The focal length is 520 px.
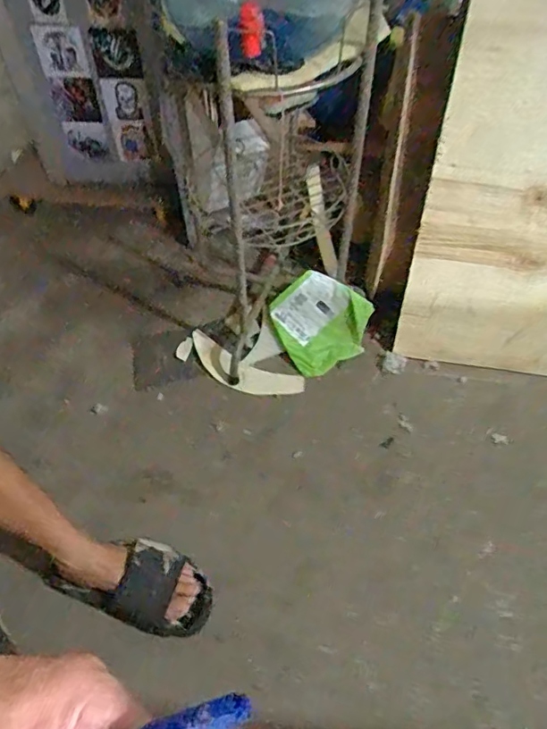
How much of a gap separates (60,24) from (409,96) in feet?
2.48

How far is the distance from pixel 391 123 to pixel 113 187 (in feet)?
2.58

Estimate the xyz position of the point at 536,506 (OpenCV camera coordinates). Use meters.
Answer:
(0.462, 0.248, 0.911)

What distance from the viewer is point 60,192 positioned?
1.50 m

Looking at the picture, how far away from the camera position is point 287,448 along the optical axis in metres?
0.98

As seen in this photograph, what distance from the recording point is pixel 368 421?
102.5 centimetres

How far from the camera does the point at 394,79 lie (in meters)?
0.84

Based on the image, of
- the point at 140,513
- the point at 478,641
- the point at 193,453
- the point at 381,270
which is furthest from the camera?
the point at 381,270

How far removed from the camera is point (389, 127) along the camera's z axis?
0.98 m

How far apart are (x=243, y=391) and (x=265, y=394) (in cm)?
4.4

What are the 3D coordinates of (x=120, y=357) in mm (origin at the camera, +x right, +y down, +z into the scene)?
(-344, -15, 1166)

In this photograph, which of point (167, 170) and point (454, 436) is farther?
point (167, 170)

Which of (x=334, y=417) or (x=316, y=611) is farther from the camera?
(x=334, y=417)

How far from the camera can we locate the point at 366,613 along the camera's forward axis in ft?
2.66

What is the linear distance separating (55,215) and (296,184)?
2.519ft

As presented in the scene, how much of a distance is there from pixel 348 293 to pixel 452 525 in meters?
0.49

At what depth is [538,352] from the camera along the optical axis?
104.4 cm

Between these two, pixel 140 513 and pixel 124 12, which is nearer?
pixel 140 513

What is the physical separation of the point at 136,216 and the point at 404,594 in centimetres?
109.4

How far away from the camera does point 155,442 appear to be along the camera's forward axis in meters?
1.02

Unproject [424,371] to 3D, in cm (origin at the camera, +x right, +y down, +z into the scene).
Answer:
(31.7, 1.4, 109.5)

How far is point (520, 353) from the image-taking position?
1053mm

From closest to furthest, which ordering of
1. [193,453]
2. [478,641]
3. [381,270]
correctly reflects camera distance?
[478,641]
[193,453]
[381,270]
